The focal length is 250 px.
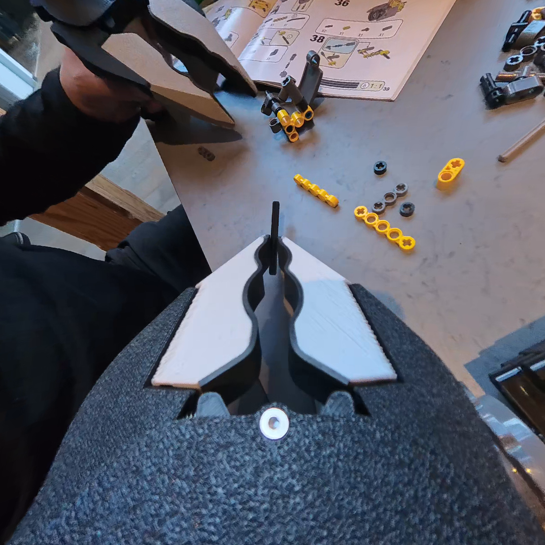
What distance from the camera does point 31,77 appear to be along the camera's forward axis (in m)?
3.380

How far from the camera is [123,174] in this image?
5.417 ft

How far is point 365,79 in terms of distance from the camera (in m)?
0.181

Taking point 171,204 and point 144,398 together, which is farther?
point 171,204

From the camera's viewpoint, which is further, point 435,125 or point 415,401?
point 435,125

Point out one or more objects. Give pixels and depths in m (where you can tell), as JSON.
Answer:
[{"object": "yellow short beam", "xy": [449, 174], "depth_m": 0.129}, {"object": "thin black axle", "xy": [274, 237]}]

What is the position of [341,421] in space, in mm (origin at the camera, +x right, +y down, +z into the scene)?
(14, 31, 53)

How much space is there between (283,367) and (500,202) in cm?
13.9

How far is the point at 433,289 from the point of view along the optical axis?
0.121 metres

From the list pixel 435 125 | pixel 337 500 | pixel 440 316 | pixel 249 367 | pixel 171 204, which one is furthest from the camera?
pixel 171 204

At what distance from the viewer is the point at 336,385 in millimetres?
66

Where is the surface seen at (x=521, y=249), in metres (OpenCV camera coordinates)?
(0.114, -0.011, 0.112)

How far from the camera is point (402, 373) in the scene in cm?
6.6

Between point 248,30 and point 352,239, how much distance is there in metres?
0.274

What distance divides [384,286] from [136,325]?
0.220 m

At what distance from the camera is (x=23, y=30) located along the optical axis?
13.881ft

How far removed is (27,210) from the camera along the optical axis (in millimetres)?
319

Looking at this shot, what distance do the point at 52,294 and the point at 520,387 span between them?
11.51 inches
